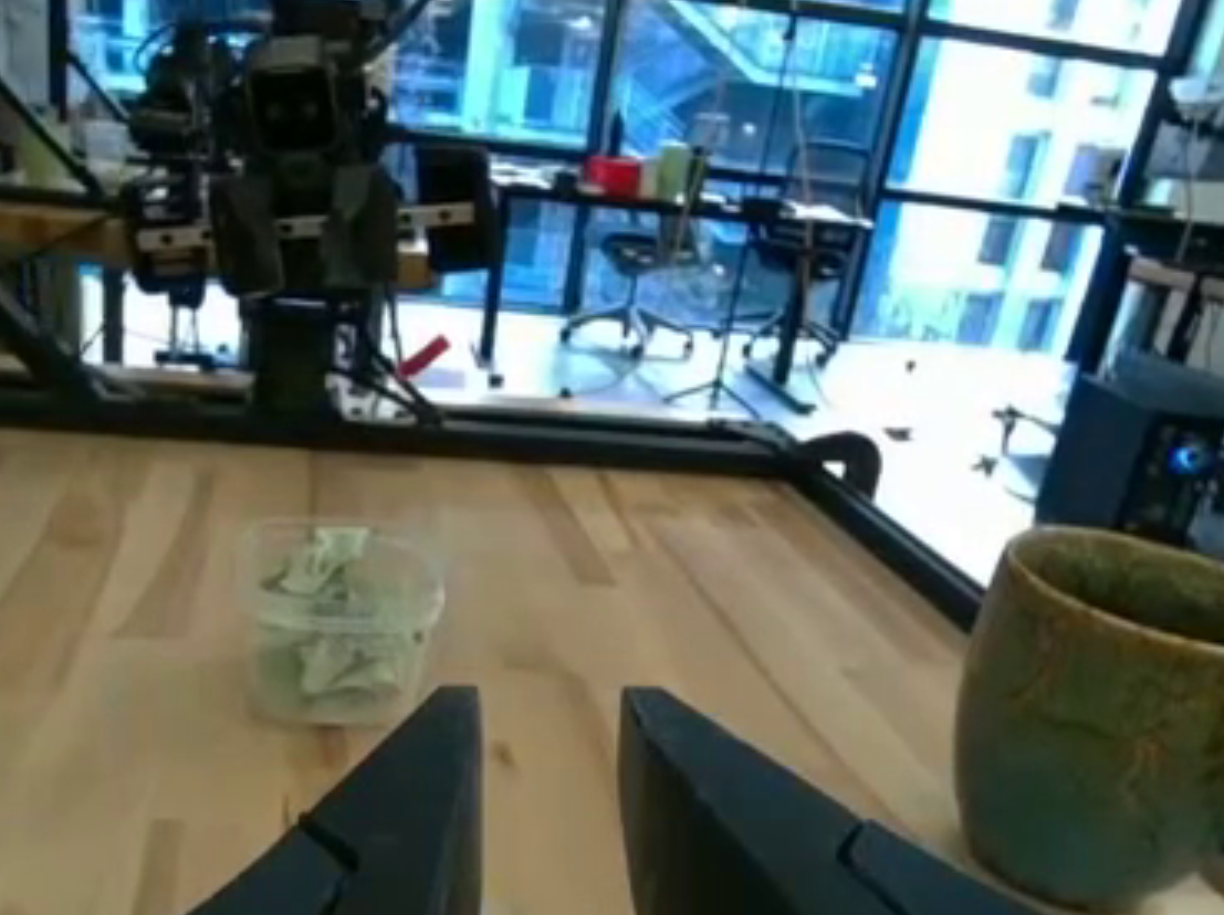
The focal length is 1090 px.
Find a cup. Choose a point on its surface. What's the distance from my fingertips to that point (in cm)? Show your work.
Where the fingertips would meet: at (576, 747), depth ≈ 10.9 cm
Cup: at (1146, 661), depth ≈ 31.6 cm
Ahead = object depth − fingertip depth = 31.6 − 10.9 = 20.7 cm
Right of the fingertips ≈ 18.8 cm
Down from the fingertips ≈ 1.1 cm
Straight-line distance = √(ahead² + right² + down²) = √(20.7² + 18.8² + 1.1²) = 28.0 cm
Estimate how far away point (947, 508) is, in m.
3.402
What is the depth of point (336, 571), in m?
0.431
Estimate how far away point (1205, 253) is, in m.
3.404
